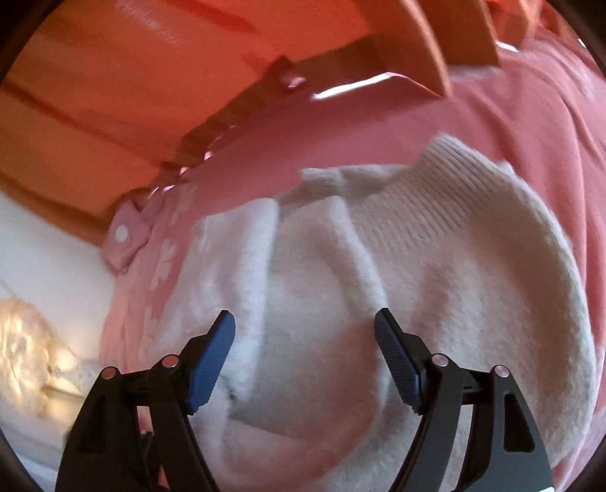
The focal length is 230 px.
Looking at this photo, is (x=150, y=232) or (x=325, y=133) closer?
(x=325, y=133)

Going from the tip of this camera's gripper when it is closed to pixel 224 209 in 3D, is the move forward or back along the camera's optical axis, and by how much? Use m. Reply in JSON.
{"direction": "forward", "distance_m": 0.235}

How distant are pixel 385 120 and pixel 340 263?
204 millimetres

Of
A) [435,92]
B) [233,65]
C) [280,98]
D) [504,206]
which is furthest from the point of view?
[280,98]

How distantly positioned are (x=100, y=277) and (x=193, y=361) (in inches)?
31.02

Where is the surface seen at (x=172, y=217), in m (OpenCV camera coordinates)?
(-0.299, -0.084, 0.482)

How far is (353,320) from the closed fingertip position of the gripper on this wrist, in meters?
0.03

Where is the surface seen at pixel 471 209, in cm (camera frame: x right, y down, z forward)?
(10.8, -2.9, 12.3)

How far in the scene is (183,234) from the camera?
1.397 feet

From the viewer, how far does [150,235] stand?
52.0cm

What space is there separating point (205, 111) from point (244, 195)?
0.659 ft

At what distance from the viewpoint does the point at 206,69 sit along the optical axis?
274 mm

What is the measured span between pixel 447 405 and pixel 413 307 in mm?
75

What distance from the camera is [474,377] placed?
2.51 inches

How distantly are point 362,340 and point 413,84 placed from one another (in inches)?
12.73

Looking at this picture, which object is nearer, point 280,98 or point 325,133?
point 325,133

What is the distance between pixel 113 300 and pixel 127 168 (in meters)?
0.43

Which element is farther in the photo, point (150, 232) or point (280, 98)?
point (150, 232)

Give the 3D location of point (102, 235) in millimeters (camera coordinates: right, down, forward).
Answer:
(-621, -57, 536)

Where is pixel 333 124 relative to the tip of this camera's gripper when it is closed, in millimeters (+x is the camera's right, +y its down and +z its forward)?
(40, -215, 160)

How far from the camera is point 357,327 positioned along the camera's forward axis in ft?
0.41

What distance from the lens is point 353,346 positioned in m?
0.12

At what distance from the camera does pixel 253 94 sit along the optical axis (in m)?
0.35

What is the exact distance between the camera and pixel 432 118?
20.3 centimetres

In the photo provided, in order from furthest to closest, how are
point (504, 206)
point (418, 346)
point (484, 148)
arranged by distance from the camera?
point (484, 148) > point (504, 206) > point (418, 346)

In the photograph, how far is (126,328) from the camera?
1.415 feet

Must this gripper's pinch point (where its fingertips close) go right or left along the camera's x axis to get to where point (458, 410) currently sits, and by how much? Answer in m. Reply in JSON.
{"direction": "right", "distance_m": 0.045}
